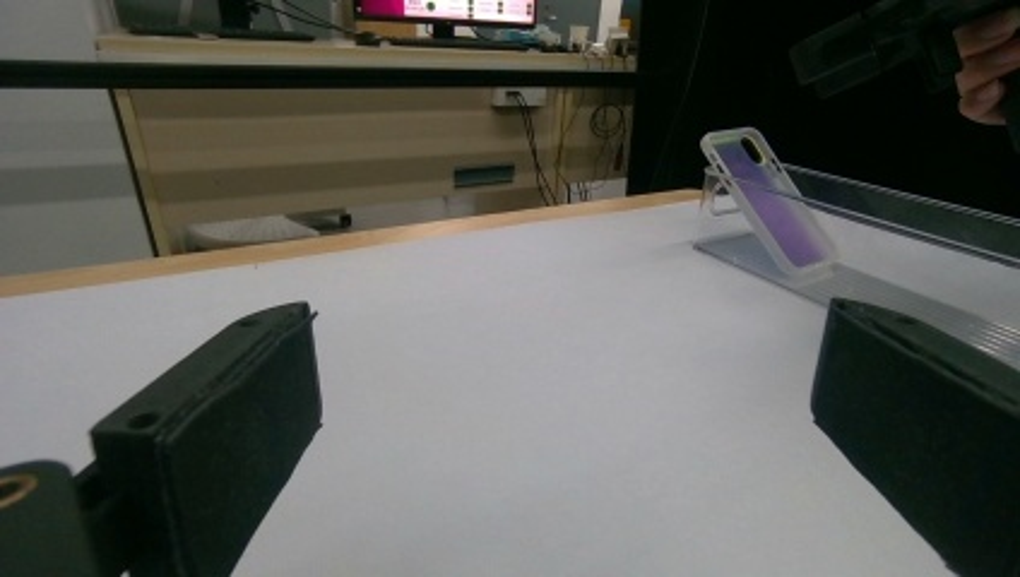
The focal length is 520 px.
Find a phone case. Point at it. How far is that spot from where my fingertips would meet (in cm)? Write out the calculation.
Where the fingertips would meet: at (558, 318), depth ≈ 11.2 cm
Phone case: at (758, 186), depth ≈ 44.0 cm
Forward = object depth − fingertip depth = 44.0 − 11.2 = 32.8 cm
Right of the fingertips ≈ 20.2 cm
Down from the fingertips ≈ -9.3 cm
Straight-line distance = √(forward² + right² + down²) = √(32.8² + 20.2² + (-9.3)²) = 39.6 cm
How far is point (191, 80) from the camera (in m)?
0.91
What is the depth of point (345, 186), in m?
1.45
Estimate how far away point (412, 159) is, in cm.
150.5
